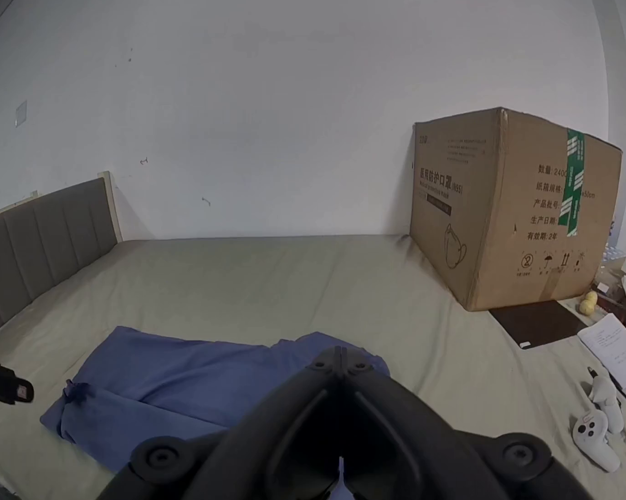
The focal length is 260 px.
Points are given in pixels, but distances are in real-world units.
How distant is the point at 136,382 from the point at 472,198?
0.842 m

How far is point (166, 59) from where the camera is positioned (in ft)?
2.841

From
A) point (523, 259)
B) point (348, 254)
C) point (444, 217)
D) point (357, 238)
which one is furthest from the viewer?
point (357, 238)

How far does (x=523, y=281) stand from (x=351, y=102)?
35.19 inches

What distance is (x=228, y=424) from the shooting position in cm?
33.1

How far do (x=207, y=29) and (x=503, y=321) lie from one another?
152.5 cm

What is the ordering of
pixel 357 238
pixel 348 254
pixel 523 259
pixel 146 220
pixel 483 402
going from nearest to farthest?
pixel 483 402, pixel 523 259, pixel 348 254, pixel 357 238, pixel 146 220

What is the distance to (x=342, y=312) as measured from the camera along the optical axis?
606 millimetres

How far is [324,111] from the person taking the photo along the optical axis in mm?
955

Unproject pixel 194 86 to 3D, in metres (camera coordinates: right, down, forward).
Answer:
(-0.539, -0.707, 0.924)

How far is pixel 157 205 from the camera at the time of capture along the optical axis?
1.142 metres

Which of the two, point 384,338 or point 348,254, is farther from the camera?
point 348,254

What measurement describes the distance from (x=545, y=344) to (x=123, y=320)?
1.036 metres

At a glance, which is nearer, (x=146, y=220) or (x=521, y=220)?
(x=521, y=220)

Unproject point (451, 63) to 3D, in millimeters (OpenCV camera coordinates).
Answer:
(580, -812, 813)

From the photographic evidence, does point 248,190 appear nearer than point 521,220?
No

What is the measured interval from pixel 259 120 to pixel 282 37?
38.2 centimetres

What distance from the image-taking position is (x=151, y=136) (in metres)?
1.011

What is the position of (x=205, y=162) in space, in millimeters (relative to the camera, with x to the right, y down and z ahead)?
(-487, -383, 1057)

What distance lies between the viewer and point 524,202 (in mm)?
445

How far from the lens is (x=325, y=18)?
78.7cm

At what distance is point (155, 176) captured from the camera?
3.567 feet

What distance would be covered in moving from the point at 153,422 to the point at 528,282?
875mm
